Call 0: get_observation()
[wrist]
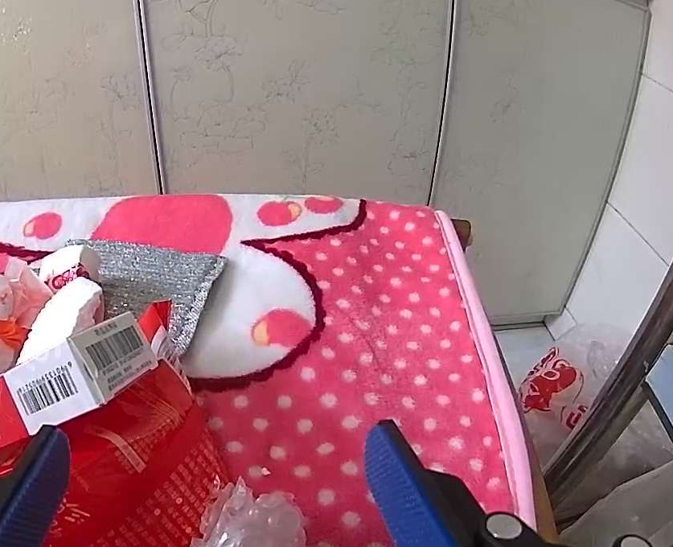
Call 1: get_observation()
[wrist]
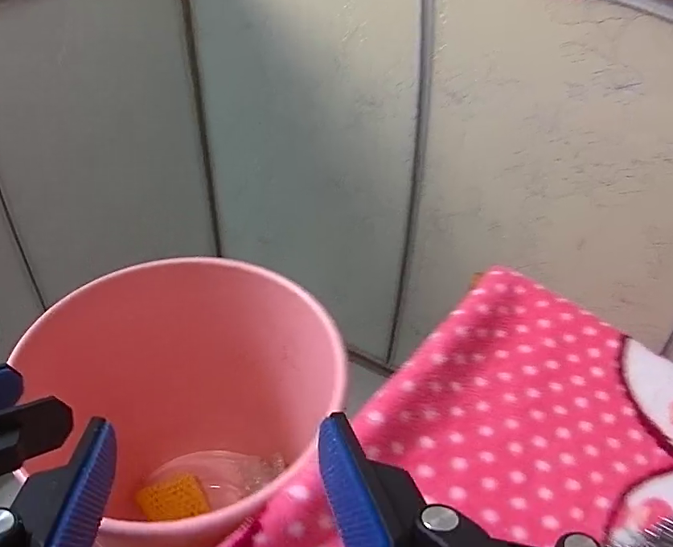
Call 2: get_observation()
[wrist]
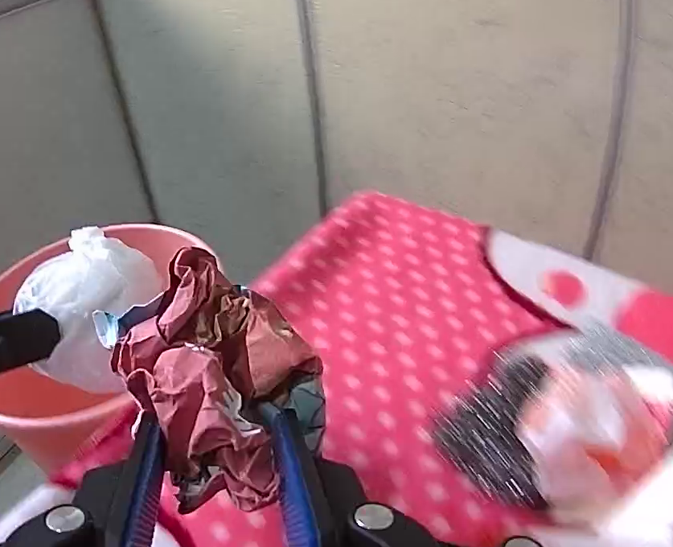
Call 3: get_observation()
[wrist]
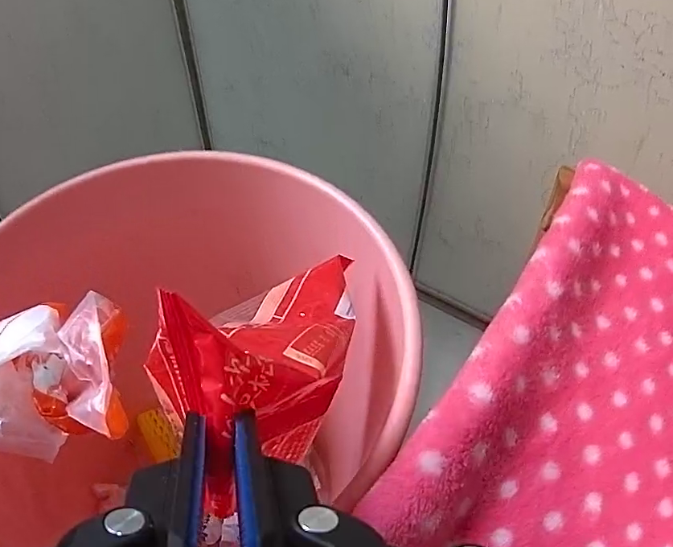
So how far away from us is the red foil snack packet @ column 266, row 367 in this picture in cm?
About 13.3 cm.
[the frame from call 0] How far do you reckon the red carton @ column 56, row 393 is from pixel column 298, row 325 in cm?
About 15.5 cm.
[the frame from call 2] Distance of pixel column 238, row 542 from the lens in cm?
About 19.6 cm.
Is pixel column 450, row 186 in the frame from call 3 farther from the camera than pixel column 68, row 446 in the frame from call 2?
Yes.
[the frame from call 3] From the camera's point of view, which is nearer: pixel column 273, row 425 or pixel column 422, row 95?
Pixel column 273, row 425.
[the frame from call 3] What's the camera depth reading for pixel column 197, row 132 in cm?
About 74.7 cm.
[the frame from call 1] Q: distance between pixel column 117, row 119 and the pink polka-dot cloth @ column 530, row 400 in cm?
About 61.8 cm.
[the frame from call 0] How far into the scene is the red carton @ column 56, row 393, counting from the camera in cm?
About 12.6 cm.
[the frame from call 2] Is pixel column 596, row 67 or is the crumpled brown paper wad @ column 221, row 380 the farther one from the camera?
Pixel column 596, row 67.
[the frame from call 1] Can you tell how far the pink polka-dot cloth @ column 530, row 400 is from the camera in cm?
About 27.0 cm.
